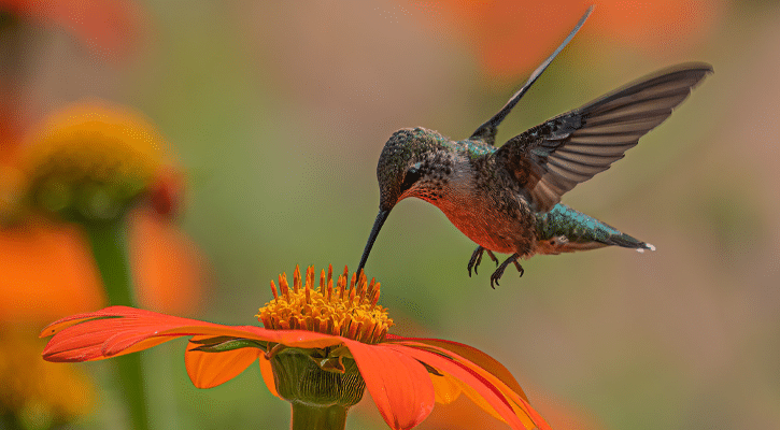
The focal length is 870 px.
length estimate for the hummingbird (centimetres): 8.0
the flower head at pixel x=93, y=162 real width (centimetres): 3.5
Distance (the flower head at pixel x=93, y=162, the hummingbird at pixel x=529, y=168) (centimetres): 10.6
